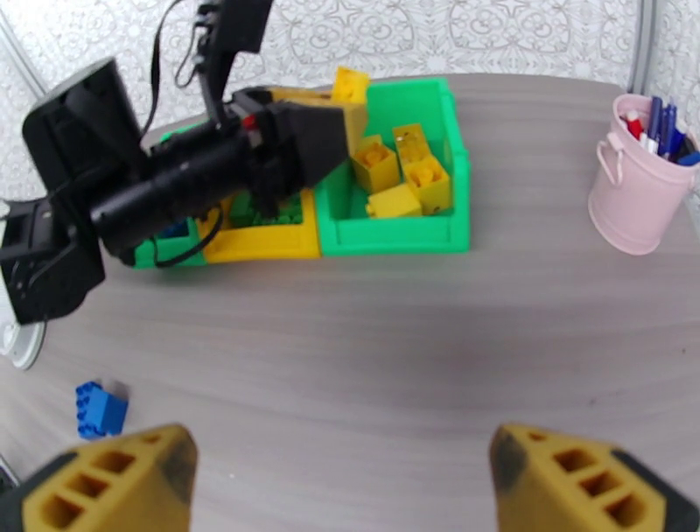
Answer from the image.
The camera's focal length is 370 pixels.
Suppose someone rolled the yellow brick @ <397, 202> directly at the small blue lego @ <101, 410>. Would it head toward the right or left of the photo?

left

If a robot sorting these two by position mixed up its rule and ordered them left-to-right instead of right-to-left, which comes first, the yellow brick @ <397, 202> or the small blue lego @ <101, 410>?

the small blue lego

